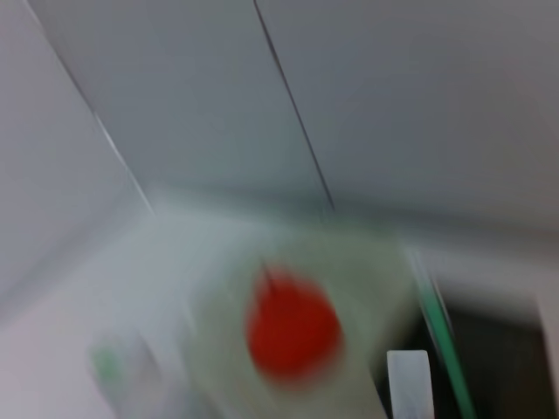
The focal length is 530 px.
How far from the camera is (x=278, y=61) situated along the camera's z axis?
584 millimetres

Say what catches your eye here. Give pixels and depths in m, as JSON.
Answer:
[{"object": "green stick", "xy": [441, 340], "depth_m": 0.451}]

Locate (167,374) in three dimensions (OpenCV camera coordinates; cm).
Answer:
(-12.4, 17.3, 56.1)

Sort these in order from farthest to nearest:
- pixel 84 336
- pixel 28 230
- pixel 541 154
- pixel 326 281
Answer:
1. pixel 28 230
2. pixel 84 336
3. pixel 326 281
4. pixel 541 154

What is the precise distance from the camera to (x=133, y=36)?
699 mm

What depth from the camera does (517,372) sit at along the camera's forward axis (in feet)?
1.311

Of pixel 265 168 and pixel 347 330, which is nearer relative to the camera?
pixel 347 330

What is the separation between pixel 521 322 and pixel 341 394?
160mm

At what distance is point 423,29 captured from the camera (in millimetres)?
461

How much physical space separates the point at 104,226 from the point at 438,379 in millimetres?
652

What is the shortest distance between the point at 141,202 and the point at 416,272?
566mm

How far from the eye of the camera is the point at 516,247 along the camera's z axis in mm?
532

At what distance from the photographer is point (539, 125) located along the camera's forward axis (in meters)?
0.451

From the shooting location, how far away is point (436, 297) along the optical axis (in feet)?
1.660

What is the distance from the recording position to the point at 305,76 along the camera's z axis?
1.880ft

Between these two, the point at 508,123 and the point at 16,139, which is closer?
the point at 508,123

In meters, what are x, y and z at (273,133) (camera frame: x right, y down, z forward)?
(-0.014, -0.097, 0.656)

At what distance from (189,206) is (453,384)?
22.33 inches
